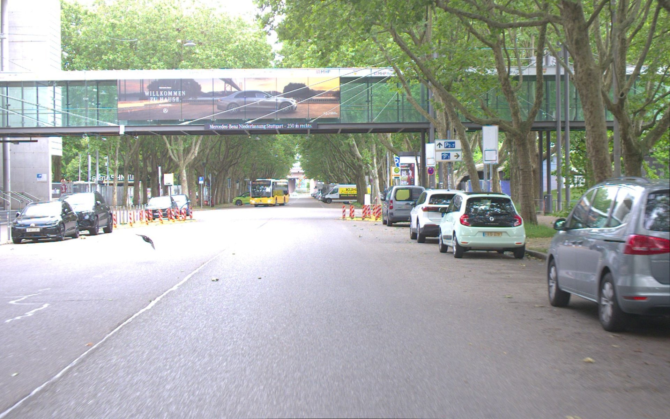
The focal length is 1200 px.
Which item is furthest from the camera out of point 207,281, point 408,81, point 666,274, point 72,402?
point 408,81

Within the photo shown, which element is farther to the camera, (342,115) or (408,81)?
(342,115)

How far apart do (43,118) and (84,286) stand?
46.6 m

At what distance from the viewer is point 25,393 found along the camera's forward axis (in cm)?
903

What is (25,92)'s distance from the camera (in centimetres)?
6425

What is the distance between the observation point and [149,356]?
11.0 m

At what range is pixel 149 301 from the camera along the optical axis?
16.4 m

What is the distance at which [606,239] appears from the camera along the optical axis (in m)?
13.9

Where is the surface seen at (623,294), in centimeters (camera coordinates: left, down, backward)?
(-310, 95, -1280)

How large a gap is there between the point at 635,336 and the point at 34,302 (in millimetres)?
8351

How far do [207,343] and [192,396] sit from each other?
10.5 feet

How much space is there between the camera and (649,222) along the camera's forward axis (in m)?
12.5

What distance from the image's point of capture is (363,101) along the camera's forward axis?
64.6 meters

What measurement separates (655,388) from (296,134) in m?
59.8

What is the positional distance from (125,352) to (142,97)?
5429 centimetres

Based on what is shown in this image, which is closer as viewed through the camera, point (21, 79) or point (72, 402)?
point (72, 402)

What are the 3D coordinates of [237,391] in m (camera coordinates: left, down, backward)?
(0.72, 1.40, -9.05)

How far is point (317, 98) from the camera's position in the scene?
212 feet

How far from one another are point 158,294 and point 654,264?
7.84 m

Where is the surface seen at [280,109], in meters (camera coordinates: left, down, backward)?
(2.82, -5.13, -64.47)

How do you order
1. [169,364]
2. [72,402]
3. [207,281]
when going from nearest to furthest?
[72,402], [169,364], [207,281]

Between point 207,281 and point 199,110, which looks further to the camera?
point 199,110

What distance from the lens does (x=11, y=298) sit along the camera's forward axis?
17.5m
